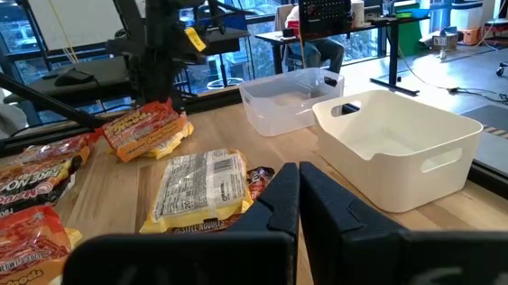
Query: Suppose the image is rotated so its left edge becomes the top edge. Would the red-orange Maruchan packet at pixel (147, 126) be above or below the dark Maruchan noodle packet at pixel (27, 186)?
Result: below
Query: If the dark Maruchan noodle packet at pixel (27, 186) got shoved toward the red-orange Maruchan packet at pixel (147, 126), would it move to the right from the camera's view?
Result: yes
